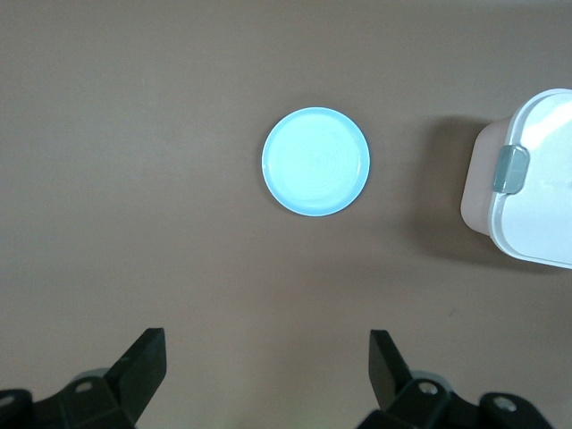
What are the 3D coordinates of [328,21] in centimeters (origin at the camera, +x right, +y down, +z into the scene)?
(6.7, -33.6, 58.7)

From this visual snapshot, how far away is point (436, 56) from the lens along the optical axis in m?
0.596

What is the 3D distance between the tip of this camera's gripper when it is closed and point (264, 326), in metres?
0.508

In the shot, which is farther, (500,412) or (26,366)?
(26,366)

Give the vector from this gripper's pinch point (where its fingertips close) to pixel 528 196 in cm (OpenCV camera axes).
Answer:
(34.1, -9.3, 30.9)

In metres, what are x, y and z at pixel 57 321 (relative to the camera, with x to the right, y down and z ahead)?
(-0.431, 0.192, 0.640)

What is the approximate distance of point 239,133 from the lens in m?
0.607

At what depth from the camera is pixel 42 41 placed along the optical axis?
581 mm

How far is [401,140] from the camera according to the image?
24.15 inches

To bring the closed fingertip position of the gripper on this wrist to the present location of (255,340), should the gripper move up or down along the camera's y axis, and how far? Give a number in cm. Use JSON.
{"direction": "down", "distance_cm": 16.8}

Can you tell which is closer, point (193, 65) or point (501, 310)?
point (193, 65)

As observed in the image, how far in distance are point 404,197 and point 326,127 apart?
7.41 inches

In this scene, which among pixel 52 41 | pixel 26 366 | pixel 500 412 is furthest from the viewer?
pixel 26 366

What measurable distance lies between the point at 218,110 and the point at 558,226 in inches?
21.67

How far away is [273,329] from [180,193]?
0.303 meters

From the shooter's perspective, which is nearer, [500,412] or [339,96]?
[500,412]

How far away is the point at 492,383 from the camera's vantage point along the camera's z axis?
67.4 cm

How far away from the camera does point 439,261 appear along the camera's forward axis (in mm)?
641

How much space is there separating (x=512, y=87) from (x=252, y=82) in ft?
1.499

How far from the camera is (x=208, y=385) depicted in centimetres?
66.3

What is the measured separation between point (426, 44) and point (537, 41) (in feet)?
0.632

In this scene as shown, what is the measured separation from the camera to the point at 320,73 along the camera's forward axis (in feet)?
1.959

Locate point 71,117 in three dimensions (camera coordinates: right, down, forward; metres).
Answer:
(-0.379, -0.175, 0.597)

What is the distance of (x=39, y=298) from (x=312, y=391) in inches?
21.31

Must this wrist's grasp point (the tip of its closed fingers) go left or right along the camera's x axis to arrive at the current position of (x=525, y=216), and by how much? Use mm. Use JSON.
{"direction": "right", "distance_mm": 339}

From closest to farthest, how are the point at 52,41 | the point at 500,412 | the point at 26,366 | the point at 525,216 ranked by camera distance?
the point at 500,412
the point at 525,216
the point at 52,41
the point at 26,366

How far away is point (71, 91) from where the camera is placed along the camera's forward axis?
1.942 feet
